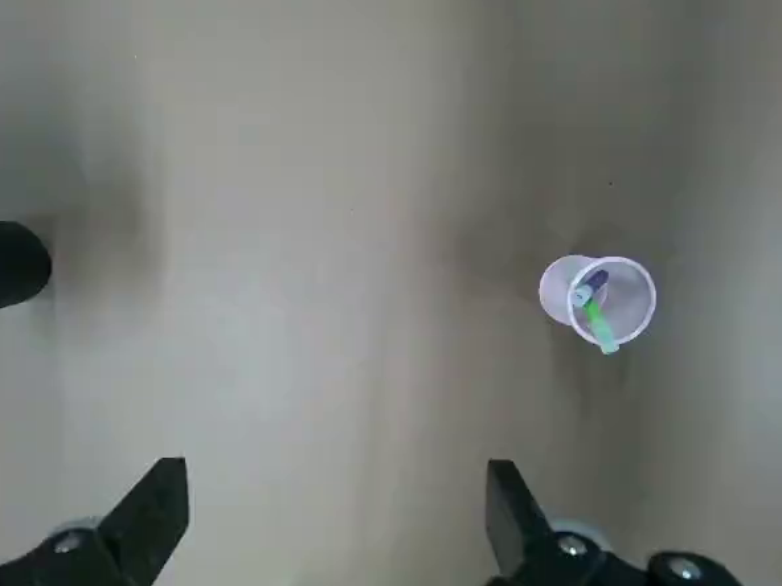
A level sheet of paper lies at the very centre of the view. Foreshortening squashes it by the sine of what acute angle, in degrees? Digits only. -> 81
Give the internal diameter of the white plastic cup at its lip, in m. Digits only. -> 0.08
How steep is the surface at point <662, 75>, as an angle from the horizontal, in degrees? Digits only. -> 0
